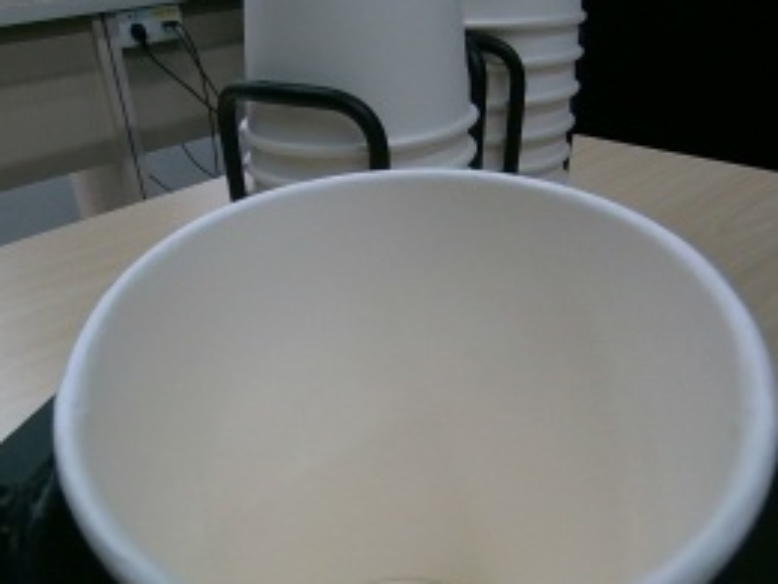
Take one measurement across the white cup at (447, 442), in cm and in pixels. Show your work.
True size ~ 7.0 cm
Endpoints: (58, 442), (776, 442)
Size in the image = 776 - 58 = 718 px
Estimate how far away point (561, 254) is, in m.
0.092
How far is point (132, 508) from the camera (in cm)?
7.7
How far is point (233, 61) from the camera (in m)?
1.526
